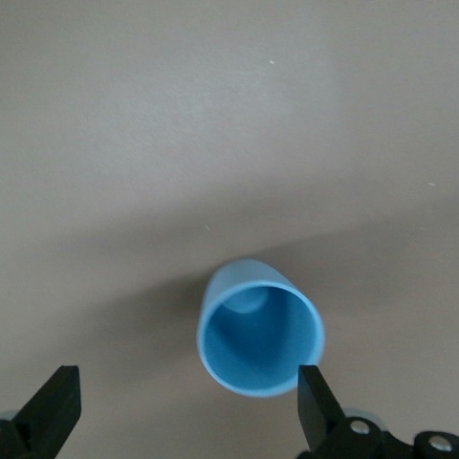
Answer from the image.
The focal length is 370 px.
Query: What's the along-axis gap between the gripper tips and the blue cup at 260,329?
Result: approx. 14.9 cm
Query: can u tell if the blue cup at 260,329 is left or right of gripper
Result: right
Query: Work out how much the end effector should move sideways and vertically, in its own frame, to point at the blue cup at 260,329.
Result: 5.0 cm right, 3.3 cm down
